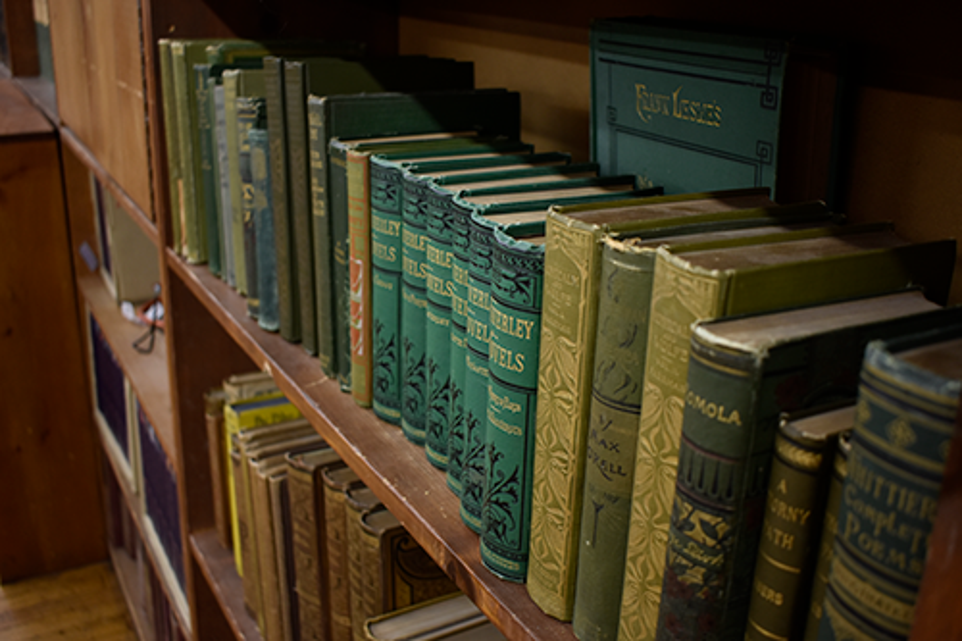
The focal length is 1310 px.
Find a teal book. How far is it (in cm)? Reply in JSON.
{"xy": [480, 305], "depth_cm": 68.5}
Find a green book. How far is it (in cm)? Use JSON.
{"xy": [578, 366], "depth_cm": 62.0}
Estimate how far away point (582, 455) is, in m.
0.632
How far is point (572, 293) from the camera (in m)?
0.615
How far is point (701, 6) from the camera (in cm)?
80.9
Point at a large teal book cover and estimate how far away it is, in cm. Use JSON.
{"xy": [716, 108], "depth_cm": 73.9}
